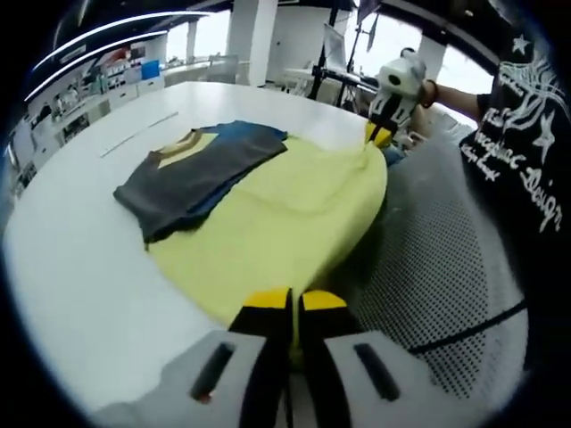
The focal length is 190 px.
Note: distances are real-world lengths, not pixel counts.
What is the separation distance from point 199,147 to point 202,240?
21.4 cm

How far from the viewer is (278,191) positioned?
26.6cm

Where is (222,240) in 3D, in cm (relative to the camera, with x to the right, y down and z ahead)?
(-8.0, 3.4, 20.3)

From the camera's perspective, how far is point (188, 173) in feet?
0.87

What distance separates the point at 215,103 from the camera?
0.54m

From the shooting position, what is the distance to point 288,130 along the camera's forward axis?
1.423 feet

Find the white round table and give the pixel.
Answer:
(81, 267)

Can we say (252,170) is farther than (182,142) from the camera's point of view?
No

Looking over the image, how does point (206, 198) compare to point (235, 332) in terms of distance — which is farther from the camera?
point (206, 198)

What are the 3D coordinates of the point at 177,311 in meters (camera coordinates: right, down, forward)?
(-0.114, 0.100, 0.141)

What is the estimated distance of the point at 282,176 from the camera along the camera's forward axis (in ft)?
0.95

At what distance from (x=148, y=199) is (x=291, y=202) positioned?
0.693 ft

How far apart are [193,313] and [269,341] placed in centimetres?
13.0

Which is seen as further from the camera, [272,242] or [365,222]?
[272,242]

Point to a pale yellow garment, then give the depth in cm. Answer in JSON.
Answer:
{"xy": [281, 209], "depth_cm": 23.5}

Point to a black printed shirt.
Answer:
(525, 179)

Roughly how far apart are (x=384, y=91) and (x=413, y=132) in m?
1.45

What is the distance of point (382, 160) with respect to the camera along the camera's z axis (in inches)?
9.07

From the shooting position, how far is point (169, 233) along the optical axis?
0.20 m

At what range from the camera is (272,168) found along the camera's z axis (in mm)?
302
